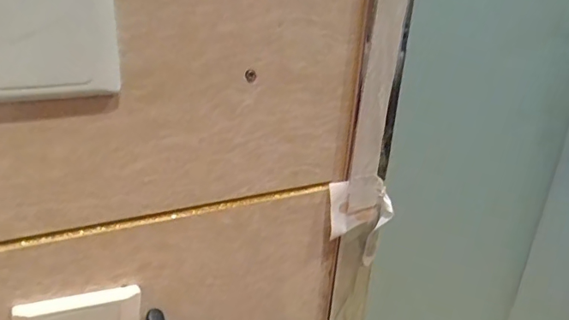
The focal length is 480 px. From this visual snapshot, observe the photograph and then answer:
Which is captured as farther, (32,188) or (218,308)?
(218,308)

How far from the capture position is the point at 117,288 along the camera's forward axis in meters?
0.365

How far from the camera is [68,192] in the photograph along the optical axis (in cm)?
32.3

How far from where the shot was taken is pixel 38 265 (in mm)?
330

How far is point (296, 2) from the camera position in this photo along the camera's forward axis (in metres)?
0.343

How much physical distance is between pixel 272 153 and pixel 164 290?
138 millimetres

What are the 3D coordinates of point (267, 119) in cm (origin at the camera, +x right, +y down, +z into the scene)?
(-1.2, -3.2, 37.3)

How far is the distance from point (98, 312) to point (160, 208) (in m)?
0.086

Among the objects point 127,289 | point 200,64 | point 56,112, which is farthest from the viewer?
point 127,289

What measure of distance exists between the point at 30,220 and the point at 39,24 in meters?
0.125

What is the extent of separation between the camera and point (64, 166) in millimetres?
315

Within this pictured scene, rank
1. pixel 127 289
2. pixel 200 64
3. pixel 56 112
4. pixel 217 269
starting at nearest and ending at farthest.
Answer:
pixel 56 112 < pixel 200 64 < pixel 127 289 < pixel 217 269

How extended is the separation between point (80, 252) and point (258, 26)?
20.0 centimetres

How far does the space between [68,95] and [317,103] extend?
18.3 cm

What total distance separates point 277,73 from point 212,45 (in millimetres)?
56

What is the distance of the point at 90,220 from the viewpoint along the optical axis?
337mm

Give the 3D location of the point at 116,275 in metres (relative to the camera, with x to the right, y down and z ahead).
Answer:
(-0.122, 0.085, 0.363)

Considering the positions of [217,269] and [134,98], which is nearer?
[134,98]

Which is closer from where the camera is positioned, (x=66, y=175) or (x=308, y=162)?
(x=66, y=175)

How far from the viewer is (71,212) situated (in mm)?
329

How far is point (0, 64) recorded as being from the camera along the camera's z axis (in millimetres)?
269

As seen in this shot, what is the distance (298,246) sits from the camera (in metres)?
0.439

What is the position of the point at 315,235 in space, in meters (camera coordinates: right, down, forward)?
(0.030, 0.070, 0.439)
